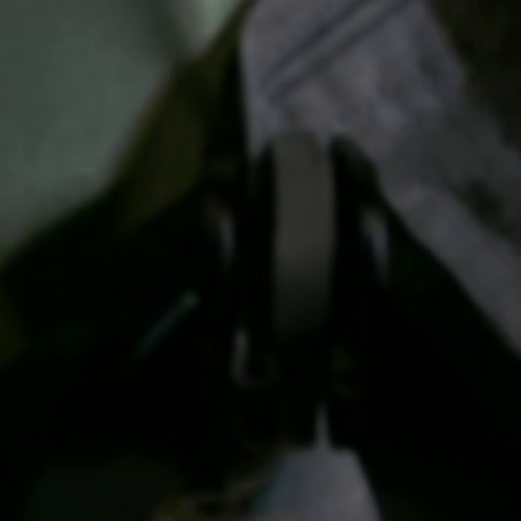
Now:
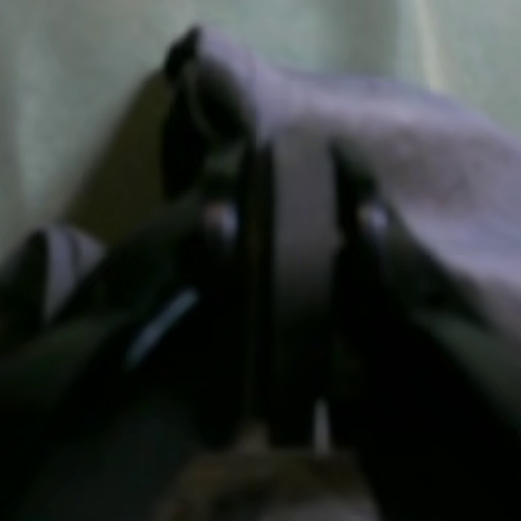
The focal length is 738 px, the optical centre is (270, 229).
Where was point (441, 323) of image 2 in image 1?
on the gripper
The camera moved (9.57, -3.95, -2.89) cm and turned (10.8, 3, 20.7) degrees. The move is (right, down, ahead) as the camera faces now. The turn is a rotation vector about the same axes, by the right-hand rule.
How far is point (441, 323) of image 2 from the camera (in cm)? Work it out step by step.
In image 1: it moves with the camera, so can't triangulate
Depth by eye ≈ 8.0 cm
